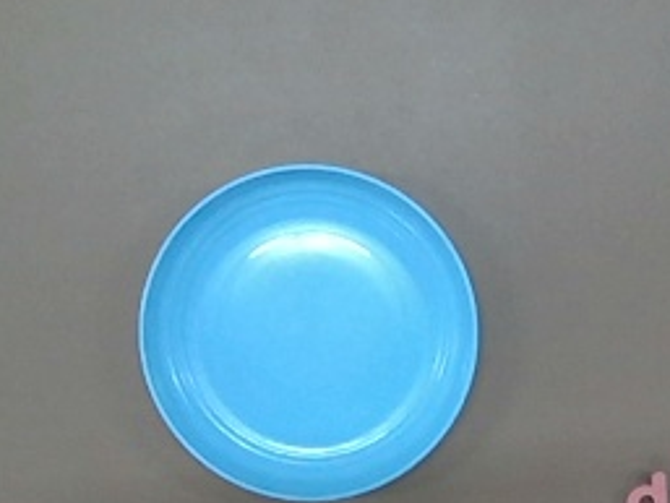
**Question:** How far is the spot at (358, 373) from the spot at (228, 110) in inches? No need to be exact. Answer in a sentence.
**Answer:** distance from the spot at (358, 373) to the spot at (228, 110) is roughly 7 in

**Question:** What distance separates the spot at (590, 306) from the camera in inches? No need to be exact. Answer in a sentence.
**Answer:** The camera sees the spot at (590, 306) at a depth of 24 in.

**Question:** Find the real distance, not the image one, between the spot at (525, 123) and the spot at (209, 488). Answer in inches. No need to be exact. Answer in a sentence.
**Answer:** distance from the spot at (525, 123) to the spot at (209, 488) is roughly 12 in

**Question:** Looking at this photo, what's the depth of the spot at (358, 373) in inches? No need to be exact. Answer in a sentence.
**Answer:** In camera coordinates, the spot at (358, 373) has a depth of 24 in.

